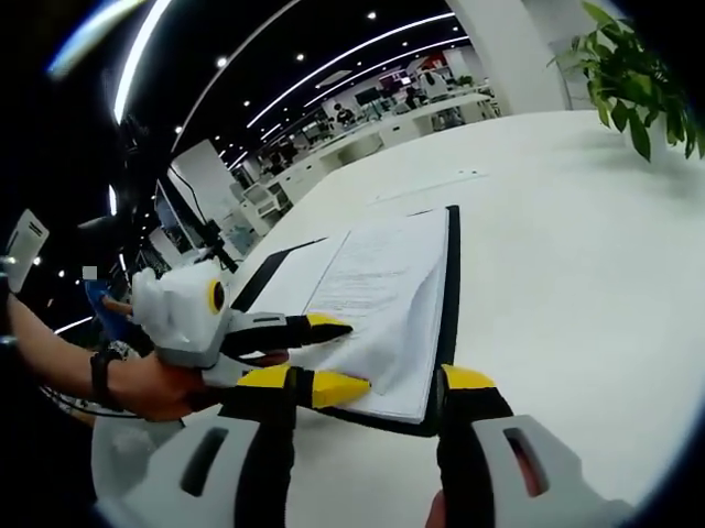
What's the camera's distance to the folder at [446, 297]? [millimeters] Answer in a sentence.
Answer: Relative to the camera, the folder at [446, 297] sits at a depth of 224 millimeters.
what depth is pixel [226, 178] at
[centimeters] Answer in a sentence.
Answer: Pixel [226, 178] has a depth from the camera of 395.5 centimeters.
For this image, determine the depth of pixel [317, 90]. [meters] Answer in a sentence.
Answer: Pixel [317, 90] lies at roughly 4.549 meters from the camera.
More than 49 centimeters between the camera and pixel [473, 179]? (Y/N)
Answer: N.
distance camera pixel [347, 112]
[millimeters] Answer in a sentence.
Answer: The range from the camera to pixel [347, 112] is 4729 millimeters.
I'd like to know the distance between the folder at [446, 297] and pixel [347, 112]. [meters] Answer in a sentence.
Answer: A string stretched from the folder at [446, 297] to pixel [347, 112] would measure 5.920 meters.
